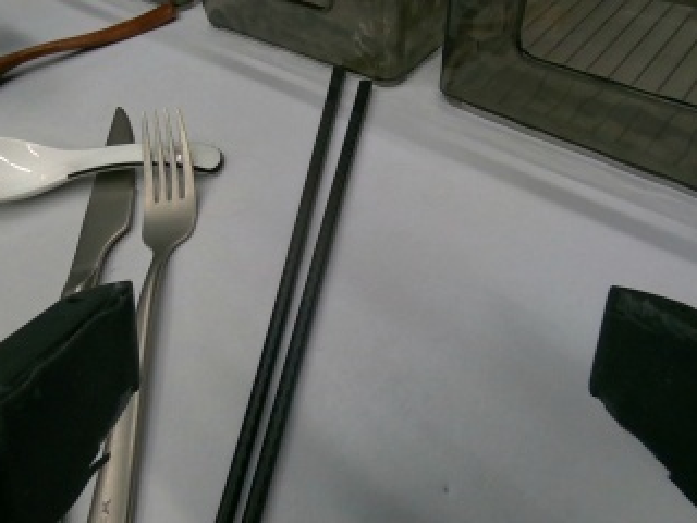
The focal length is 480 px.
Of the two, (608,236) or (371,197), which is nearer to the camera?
(608,236)

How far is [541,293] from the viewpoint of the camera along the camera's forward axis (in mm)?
160

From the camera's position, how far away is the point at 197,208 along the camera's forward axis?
197mm

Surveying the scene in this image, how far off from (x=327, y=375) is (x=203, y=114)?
159 mm

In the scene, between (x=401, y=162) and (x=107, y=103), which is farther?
(x=107, y=103)

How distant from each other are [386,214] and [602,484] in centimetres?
11.0

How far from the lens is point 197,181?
209mm

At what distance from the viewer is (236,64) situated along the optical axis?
0.265 m

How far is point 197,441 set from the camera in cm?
13.9

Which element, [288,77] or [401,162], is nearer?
[401,162]

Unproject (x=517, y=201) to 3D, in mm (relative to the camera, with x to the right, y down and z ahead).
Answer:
(64, -23, 185)

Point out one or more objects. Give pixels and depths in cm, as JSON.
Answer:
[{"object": "fork", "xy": [157, 205], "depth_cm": 19.7}, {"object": "black chopsticks", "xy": [306, 299], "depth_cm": 16.4}]

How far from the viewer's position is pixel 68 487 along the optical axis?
0.064 m

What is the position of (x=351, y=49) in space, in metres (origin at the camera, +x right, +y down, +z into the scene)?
(0.001, -0.104, 0.233)

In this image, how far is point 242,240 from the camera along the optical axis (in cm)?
18.5

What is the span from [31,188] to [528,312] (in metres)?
0.211

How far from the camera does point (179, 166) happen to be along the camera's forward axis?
0.205m

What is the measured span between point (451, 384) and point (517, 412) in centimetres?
1.9
